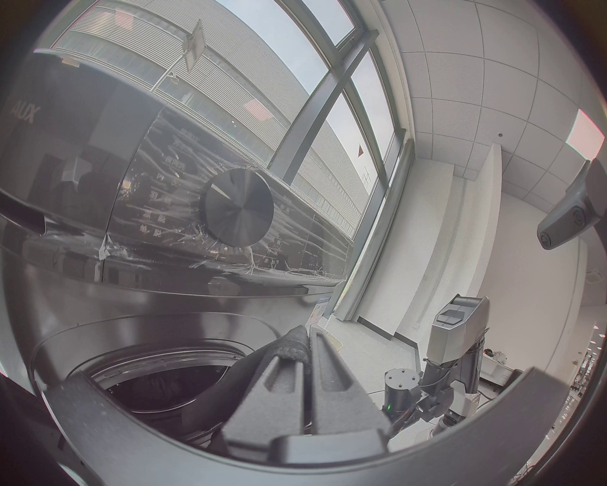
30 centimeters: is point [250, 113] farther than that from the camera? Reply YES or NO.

YES

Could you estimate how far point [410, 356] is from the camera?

About 159.9 centimeters

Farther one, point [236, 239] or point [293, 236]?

Point [293, 236]

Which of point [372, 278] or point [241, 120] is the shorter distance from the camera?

Point [241, 120]

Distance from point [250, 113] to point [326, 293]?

About 86.4 centimeters

